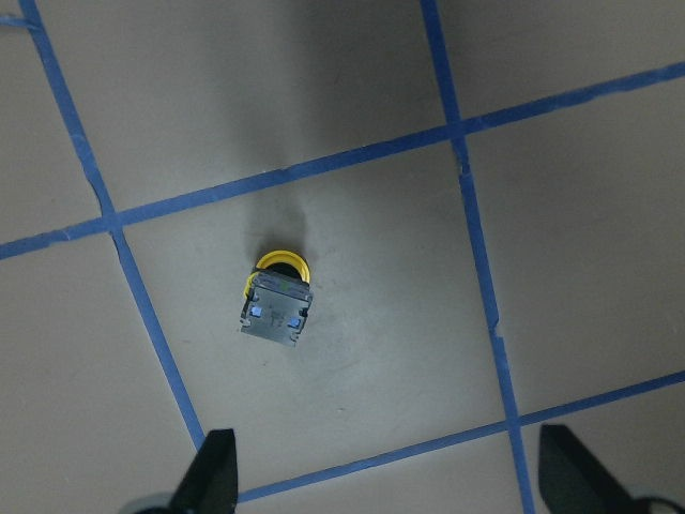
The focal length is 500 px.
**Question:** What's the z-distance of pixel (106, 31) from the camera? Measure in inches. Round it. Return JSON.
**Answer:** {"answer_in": 12}

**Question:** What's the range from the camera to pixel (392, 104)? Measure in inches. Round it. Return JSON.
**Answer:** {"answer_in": 13}

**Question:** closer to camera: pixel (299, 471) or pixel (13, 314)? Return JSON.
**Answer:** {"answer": "pixel (13, 314)"}

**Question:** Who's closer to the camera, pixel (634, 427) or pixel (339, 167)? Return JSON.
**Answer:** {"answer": "pixel (339, 167)"}

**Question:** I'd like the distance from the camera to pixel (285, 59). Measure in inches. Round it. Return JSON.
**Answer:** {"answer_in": 12}

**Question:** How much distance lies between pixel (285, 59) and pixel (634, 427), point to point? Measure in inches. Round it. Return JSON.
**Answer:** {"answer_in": 16}

